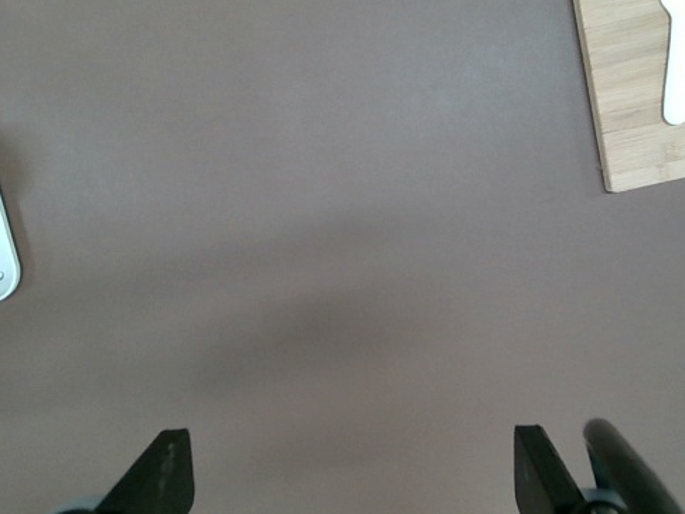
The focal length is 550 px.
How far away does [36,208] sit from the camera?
0.548 meters

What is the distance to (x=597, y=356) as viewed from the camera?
1.706 ft

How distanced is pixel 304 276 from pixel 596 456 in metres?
0.419

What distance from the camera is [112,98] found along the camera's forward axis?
520mm

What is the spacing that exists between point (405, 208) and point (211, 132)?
0.194m

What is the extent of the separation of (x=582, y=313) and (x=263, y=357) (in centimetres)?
31.4

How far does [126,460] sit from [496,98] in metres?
0.518

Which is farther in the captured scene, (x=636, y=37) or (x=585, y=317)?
(x=585, y=317)

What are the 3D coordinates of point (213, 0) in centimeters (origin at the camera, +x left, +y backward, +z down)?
(11.6, -49.4, -23.1)

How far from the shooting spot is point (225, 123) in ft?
1.686

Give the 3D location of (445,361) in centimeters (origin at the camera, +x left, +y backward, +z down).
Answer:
(-10.1, -53.6, 10.3)

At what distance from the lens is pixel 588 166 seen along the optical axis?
0.487m

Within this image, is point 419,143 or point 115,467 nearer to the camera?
point 419,143

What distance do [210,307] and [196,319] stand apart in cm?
1.9

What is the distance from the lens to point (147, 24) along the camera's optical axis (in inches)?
19.83

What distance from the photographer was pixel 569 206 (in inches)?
19.51

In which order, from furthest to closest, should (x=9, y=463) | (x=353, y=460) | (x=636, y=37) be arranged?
(x=9, y=463) → (x=353, y=460) → (x=636, y=37)

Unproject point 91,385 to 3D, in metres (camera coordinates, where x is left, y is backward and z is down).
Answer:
(0.253, -0.578, 0.130)

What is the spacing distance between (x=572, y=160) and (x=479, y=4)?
0.540ft

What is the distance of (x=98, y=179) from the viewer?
1.760 feet

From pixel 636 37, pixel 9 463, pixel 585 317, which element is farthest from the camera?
pixel 9 463

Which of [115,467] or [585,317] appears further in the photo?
[115,467]

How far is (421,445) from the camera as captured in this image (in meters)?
0.556
